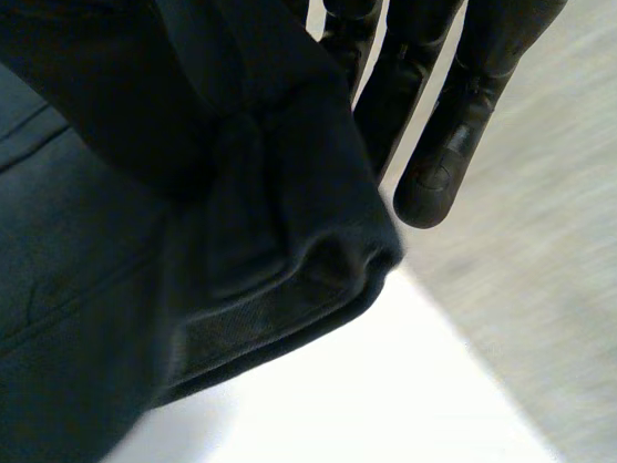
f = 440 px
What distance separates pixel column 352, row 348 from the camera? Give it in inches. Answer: Depth: 17.1in.
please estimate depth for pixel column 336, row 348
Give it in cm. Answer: Close to 41.6cm.
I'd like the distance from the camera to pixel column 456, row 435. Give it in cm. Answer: It's roughly 45.3cm from the lens.
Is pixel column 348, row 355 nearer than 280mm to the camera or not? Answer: nope
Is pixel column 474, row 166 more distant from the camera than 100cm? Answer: nope
